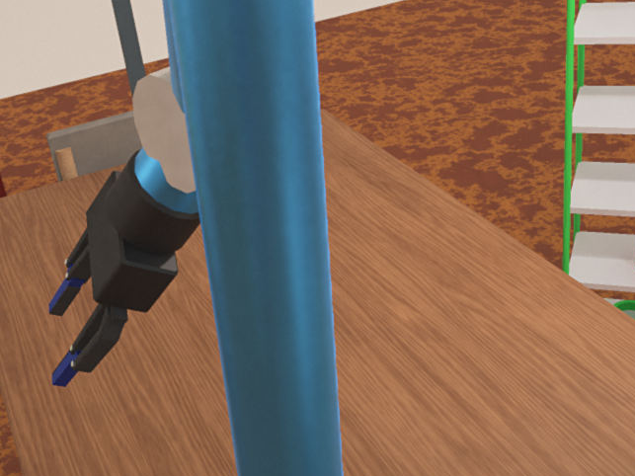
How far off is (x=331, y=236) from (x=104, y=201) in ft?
2.29

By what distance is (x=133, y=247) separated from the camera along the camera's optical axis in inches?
26.67

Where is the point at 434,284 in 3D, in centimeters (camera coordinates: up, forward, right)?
(-6.2, 124.5, 15.4)

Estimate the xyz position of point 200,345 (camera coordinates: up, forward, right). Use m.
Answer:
(-0.135, 1.182, -0.147)

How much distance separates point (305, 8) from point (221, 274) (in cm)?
13.7

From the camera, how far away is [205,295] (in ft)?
4.21

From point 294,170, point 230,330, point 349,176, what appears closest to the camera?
point 294,170

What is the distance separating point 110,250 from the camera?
68.6 centimetres

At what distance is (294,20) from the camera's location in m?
0.39

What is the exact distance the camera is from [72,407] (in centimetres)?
109.8

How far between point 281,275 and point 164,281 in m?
0.26

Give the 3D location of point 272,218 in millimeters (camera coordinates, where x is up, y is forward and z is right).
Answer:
(9, 434, -21)

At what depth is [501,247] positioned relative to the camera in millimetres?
1310

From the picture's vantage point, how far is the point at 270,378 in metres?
0.48

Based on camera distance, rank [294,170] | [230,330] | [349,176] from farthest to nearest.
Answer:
1. [349,176]
2. [230,330]
3. [294,170]

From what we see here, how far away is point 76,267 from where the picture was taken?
0.78 meters

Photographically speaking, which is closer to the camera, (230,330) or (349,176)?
(230,330)

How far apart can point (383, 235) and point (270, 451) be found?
0.88 metres

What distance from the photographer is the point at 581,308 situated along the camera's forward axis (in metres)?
1.16

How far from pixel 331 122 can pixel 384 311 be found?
2.164 feet

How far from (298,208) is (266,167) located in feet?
0.10

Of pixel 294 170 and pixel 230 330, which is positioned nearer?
pixel 294 170
